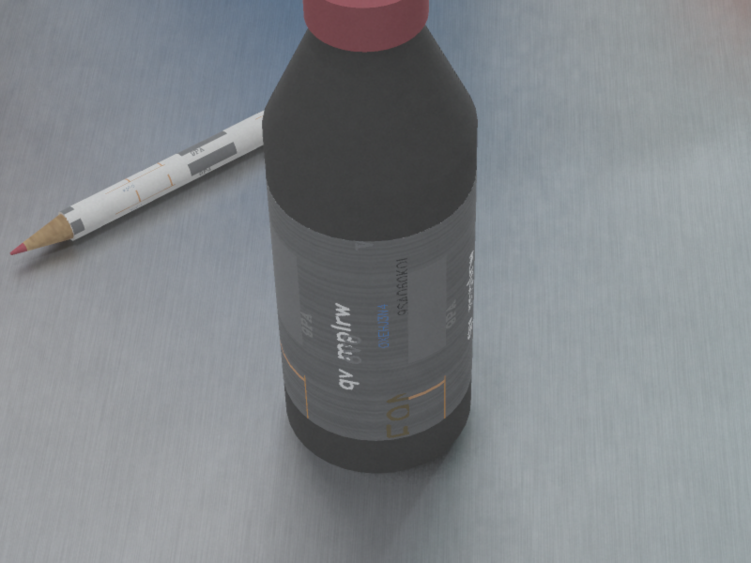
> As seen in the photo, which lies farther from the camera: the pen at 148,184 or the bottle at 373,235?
the pen
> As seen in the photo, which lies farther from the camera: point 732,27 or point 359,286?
point 732,27
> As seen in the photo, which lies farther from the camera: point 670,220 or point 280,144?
point 670,220
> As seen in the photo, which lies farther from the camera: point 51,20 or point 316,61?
point 51,20
